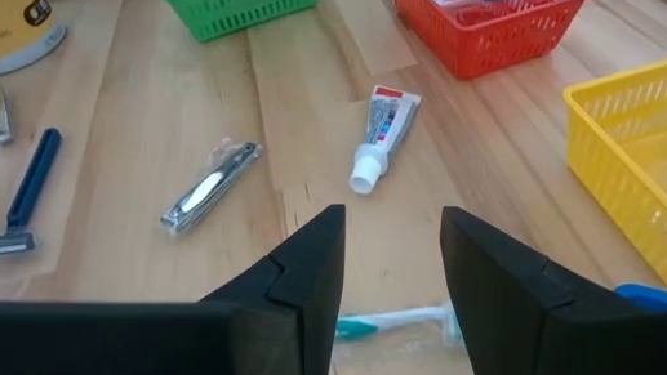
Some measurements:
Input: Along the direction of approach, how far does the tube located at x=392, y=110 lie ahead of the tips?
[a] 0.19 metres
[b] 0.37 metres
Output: a
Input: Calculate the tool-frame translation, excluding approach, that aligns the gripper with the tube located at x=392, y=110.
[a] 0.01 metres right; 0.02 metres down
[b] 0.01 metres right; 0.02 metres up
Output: a
